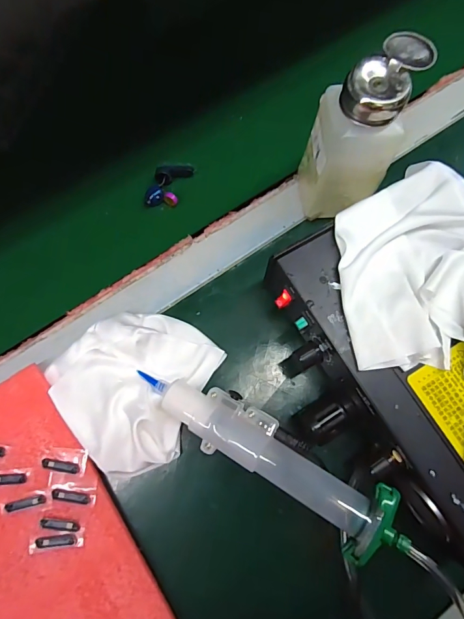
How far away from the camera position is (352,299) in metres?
0.26

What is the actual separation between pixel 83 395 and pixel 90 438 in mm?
32

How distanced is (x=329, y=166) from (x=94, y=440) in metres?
0.26

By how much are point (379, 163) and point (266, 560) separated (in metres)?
0.35

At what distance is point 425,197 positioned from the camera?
0.28 meters

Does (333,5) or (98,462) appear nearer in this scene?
(98,462)

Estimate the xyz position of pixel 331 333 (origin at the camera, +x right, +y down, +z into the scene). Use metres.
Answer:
(0.067, 0.017, 0.263)

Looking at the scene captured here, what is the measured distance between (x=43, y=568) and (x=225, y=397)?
170 mm

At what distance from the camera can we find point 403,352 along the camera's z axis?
25.2cm

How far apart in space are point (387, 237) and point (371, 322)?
62mm

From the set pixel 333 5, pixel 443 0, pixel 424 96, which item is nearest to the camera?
pixel 424 96

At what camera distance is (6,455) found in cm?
28.4

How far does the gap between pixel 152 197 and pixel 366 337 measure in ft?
0.71

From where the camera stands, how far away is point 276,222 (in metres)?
0.35

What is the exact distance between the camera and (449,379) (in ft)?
0.84

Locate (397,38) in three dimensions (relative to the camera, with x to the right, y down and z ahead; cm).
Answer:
(10.6, -17.4, 24.8)

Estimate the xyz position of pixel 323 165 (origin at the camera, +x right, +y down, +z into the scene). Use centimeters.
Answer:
(6.8, -10.7, 28.7)

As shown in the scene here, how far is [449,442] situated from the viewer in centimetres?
24.5

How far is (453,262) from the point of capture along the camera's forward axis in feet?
0.85

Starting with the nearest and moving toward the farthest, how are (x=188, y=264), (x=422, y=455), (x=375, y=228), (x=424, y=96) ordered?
(x=422, y=455) < (x=375, y=228) < (x=188, y=264) < (x=424, y=96)

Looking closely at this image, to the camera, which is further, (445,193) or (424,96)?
(424,96)

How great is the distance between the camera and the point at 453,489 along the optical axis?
0.785 ft
